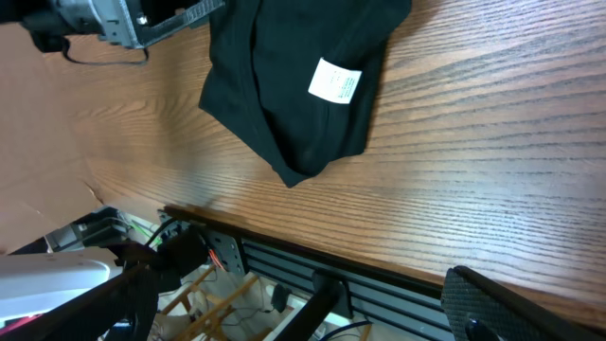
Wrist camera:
Aiming the tool tip at the black fabric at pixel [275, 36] without moving forward requires 2.5 centimetres left and 6.5 centimetres up.
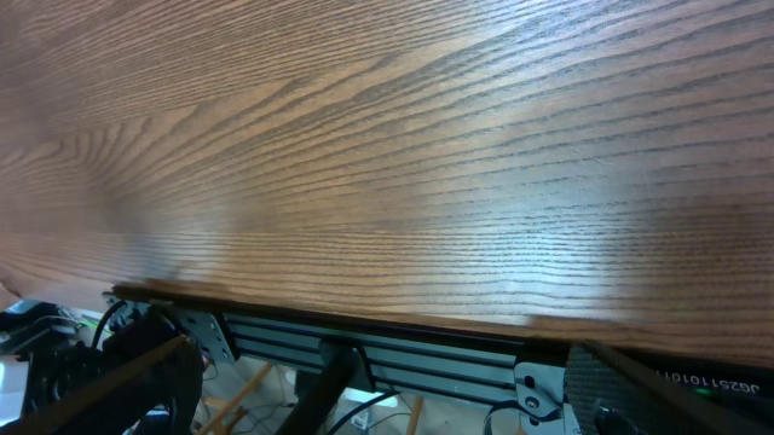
Aiming the tool tip at the small printed label without moving forward requires 19.6 centimetres right and 9.9 centimetres down.
